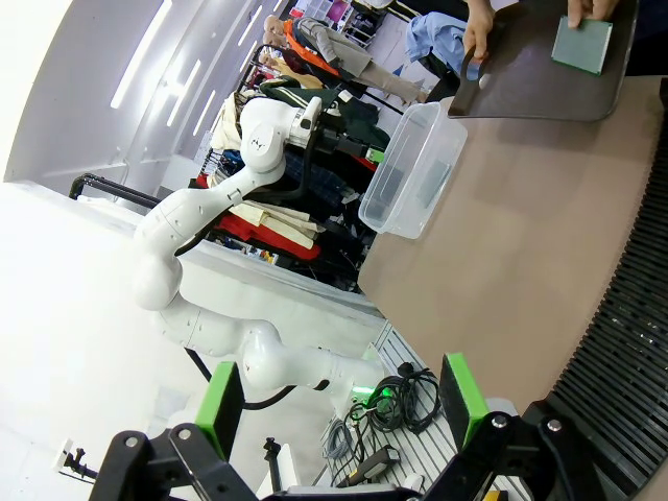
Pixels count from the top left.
- Which one is deeper in the image, pixel <607, 390> or pixel <253, 244>?
- pixel <253, 244>
- Guess how far pixel <40, 277> is from the lens. Measure in centimetres. No need to be exact. Write numbers in words.
- one hundred sixty-seven centimetres
- Can you measure the rack at <626, 334> to pixel <406, 460>, in centimetres? No need to be exact. Write numbers in words. If it isn't there, say absent.
- sixty-three centimetres
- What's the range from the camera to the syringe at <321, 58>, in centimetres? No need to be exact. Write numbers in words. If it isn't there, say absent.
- absent
- Point to the box. If it isn't there, say absent.
- <412, 172>
